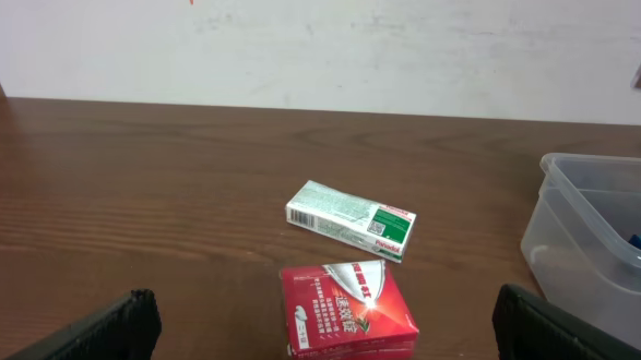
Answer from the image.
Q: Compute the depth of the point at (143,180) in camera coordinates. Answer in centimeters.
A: 42 centimeters
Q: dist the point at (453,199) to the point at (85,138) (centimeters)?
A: 51 centimeters
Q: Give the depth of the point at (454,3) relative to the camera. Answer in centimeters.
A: 51 centimeters
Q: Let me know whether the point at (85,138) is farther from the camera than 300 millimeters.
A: yes
